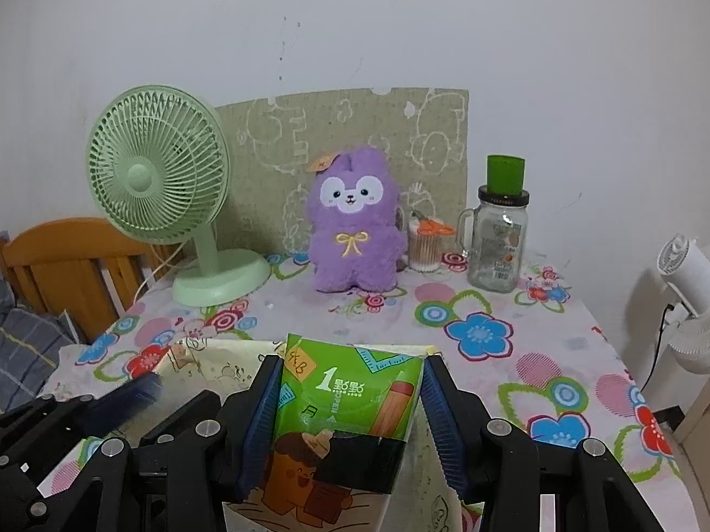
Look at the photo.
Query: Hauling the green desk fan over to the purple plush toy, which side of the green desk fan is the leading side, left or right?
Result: right
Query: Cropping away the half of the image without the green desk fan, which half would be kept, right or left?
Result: left
